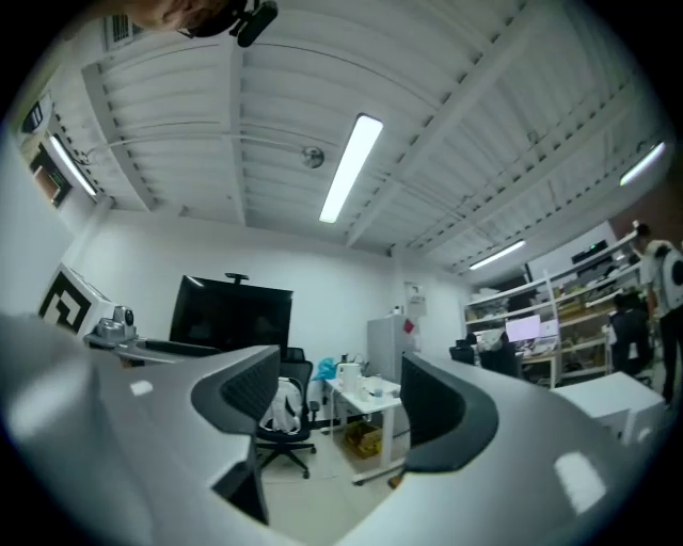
Please determine how far apart the point at column 324, row 252 and the point at column 398, row 220 are. Report lengths in centimetres. A rough figure will do. Answer in JSON. Answer: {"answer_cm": 137}
From the camera's point of view, is the point at column 408, row 255 or the point at column 410, row 223 farther away? Answer in JSON. Answer: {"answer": "point at column 408, row 255"}
Is the point at column 354, row 305 nearer to the point the photo was taken from than the point at column 301, row 210? Answer in JSON. Answer: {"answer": false}
Which is farther away in this picture, the point at column 398, row 220 or the point at column 324, row 252? Answer in JSON. Answer: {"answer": "point at column 324, row 252"}
